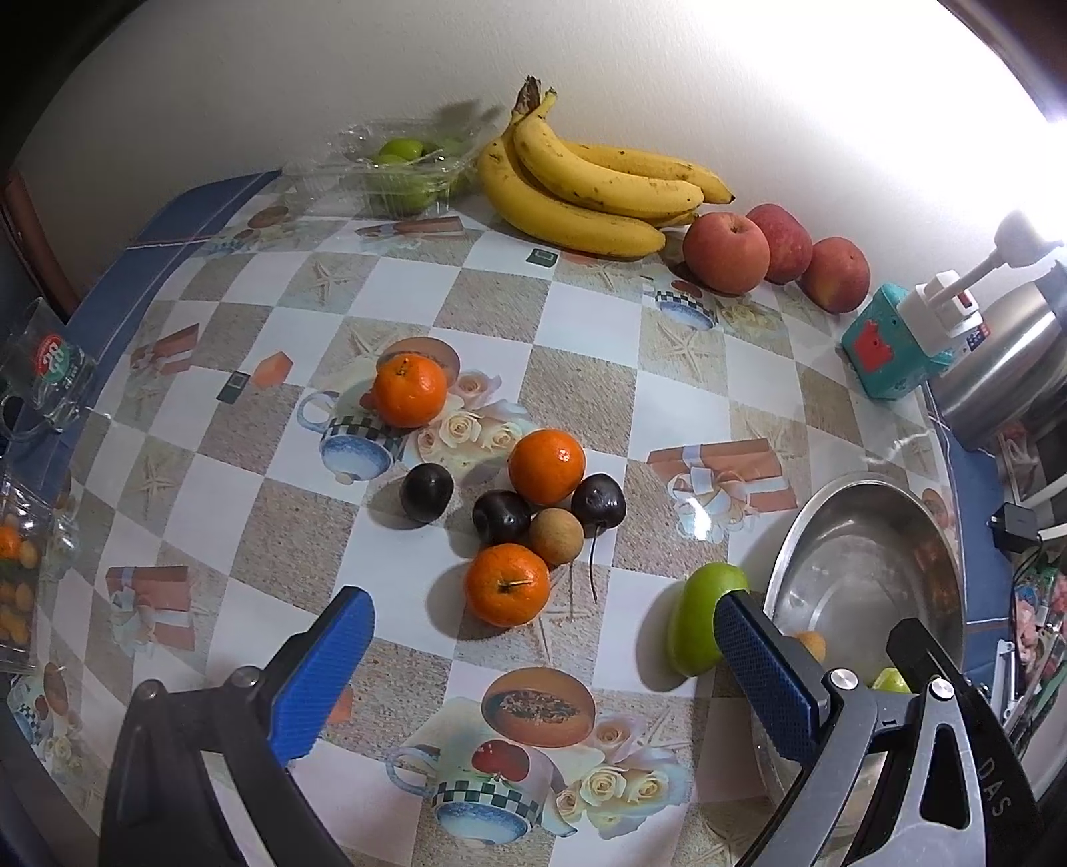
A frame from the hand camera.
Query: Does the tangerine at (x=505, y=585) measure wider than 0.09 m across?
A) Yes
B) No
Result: B) No
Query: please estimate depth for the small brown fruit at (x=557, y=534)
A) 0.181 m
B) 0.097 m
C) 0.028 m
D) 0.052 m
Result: A) 0.181 m
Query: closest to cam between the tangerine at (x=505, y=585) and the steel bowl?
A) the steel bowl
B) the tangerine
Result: B) the tangerine
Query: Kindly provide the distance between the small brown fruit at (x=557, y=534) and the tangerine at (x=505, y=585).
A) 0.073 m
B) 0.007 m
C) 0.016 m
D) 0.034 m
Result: D) 0.034 m
